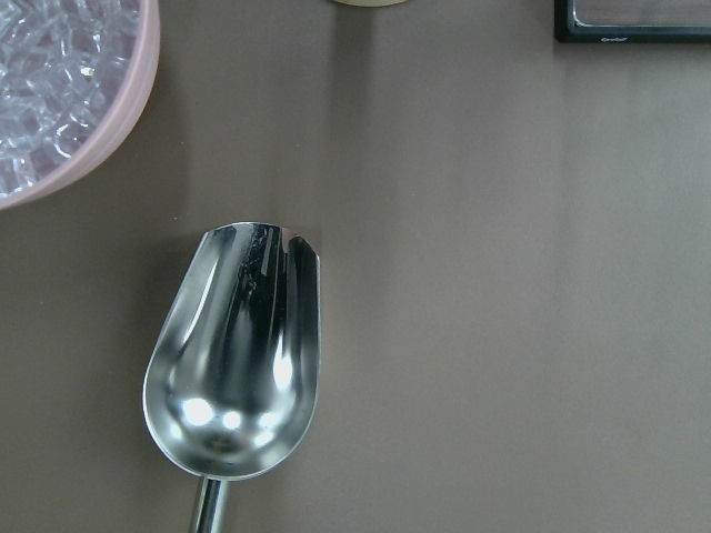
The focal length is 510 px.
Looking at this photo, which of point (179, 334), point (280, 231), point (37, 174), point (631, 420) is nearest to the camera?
point (37, 174)

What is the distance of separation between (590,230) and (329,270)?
0.173 meters

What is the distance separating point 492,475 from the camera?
34.4 cm

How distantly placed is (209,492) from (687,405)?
1.029 ft

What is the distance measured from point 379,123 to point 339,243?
0.080 meters

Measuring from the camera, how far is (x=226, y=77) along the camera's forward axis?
32.1cm

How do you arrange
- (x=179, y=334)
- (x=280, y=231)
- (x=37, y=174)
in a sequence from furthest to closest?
(x=280, y=231) > (x=179, y=334) > (x=37, y=174)

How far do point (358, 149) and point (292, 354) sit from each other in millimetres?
135

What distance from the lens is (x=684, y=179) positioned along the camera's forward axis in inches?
13.24

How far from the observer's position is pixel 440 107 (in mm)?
327

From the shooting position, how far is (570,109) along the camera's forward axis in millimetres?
331

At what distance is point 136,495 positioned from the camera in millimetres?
335

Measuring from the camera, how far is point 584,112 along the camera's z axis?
1.086ft

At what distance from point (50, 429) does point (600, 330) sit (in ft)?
1.195

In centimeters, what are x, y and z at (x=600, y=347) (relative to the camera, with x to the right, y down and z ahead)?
(16.2, 5.5, 34.1)

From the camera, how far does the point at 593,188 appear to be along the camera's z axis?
0.334m

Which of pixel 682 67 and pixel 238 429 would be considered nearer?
pixel 238 429

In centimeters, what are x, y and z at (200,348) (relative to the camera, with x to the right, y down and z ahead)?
(-9.2, 4.9, 30.1)

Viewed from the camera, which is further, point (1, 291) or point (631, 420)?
point (631, 420)

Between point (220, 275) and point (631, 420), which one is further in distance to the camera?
point (631, 420)

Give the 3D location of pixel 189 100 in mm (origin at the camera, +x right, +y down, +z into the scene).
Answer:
(-105, -103, 321)

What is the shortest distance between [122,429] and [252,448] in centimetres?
9.5

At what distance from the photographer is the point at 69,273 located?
32.4 cm
